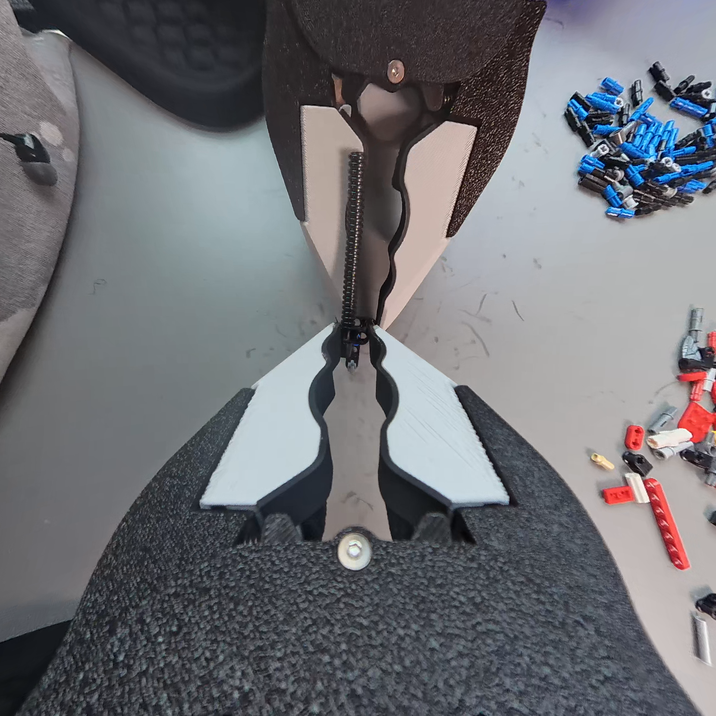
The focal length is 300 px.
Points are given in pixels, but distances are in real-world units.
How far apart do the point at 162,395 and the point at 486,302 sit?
205mm

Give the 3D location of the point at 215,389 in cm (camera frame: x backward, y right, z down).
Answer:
(-17.6, -8.3, 1.9)

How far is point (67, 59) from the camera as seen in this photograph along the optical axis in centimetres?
18.0

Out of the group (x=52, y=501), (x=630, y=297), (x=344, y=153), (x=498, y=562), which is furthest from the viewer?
(x=630, y=297)

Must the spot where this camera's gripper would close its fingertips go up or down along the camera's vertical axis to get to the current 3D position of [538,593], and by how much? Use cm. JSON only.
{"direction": "down", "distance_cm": 5.1}

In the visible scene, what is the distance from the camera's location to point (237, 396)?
91 millimetres

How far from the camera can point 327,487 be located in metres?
0.077

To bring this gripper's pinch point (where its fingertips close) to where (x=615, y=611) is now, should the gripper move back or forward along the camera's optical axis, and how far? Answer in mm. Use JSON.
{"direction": "back", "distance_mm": 104}

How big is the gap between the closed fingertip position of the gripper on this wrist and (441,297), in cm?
7.1

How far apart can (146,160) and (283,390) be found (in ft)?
0.631

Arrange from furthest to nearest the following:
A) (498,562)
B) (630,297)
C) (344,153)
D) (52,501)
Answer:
1. (630,297)
2. (52,501)
3. (344,153)
4. (498,562)

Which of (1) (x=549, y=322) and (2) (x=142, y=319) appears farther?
(1) (x=549, y=322)

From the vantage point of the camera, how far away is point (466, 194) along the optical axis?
0.414 ft

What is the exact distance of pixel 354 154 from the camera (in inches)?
4.66

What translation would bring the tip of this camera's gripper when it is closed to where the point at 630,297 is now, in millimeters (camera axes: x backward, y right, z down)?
(-50, 184, -26)

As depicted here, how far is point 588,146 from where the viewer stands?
21.0 centimetres

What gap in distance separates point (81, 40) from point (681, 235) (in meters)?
0.408

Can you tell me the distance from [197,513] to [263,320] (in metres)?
0.135

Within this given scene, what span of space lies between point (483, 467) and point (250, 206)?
0.194 meters

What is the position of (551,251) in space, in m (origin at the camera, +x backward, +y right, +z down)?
(-0.201, 0.130, -0.071)

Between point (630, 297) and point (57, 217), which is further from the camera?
point (630, 297)

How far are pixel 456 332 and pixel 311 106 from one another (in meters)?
0.137

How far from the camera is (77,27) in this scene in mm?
176

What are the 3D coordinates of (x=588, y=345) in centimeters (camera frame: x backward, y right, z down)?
(-19.7, 15.1, -0.8)

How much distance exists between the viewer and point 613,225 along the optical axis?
0.207 m

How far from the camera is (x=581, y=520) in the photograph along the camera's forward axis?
0.060 metres

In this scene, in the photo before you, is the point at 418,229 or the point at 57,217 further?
the point at 57,217
